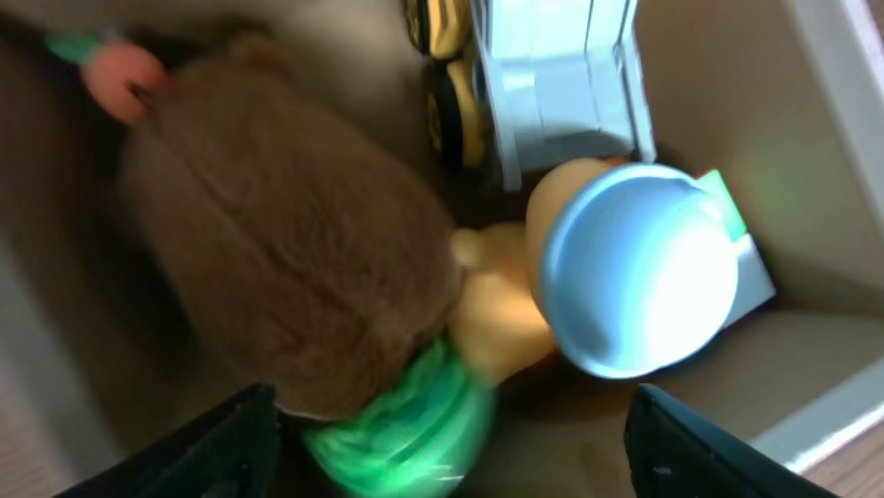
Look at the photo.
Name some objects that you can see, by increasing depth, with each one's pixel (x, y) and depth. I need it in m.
light blue cup: [638, 271], 0.102 m
brown plush toy: [297, 248], 0.106 m
red ball: [119, 76], 0.125 m
green plastic toy: [420, 437], 0.126 m
toy truck: [518, 87], 0.127 m
orange toy figure: [496, 325], 0.135 m

